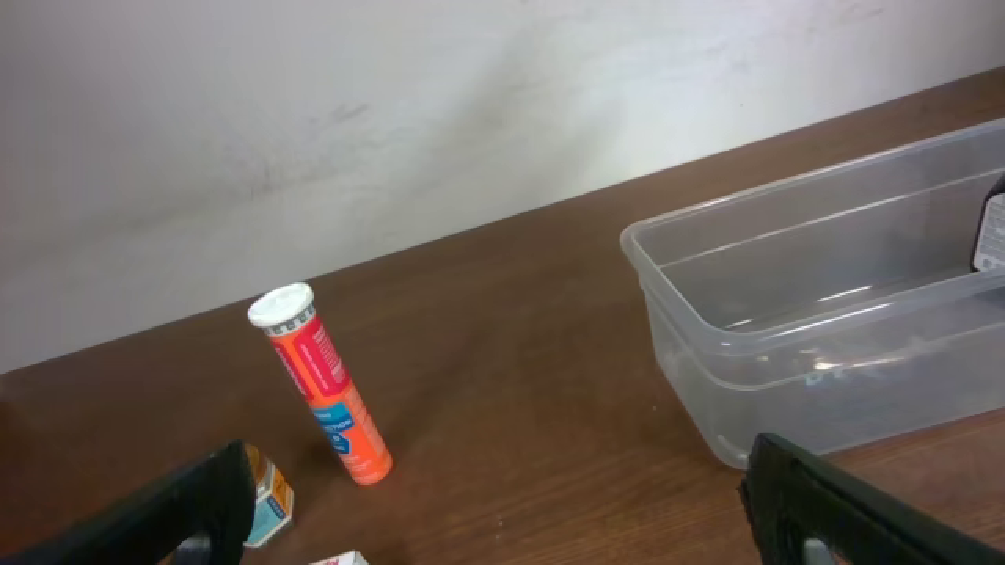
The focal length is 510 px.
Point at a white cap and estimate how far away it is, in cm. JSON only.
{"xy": [288, 300], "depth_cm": 26.3}
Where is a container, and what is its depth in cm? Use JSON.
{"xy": [828, 319], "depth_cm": 20.7}
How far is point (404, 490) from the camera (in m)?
0.31
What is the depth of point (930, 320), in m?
0.22
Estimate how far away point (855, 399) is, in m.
0.24
